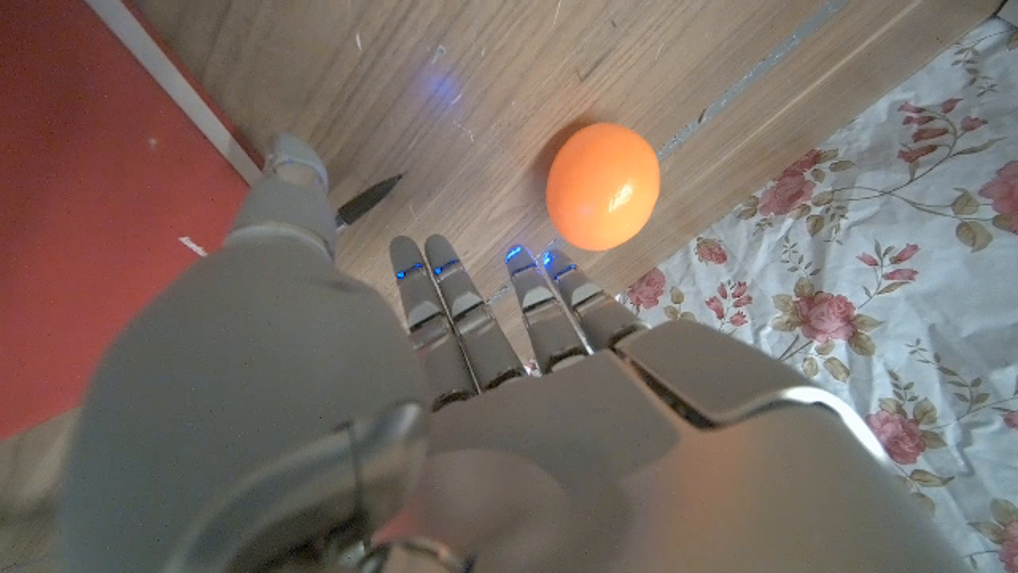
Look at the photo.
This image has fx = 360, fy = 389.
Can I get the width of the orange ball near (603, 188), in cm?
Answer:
6.9
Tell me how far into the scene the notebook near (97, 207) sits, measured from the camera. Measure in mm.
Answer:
118
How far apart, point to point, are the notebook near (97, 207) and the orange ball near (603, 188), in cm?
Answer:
22.1
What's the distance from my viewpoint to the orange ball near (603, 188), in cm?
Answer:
21.5
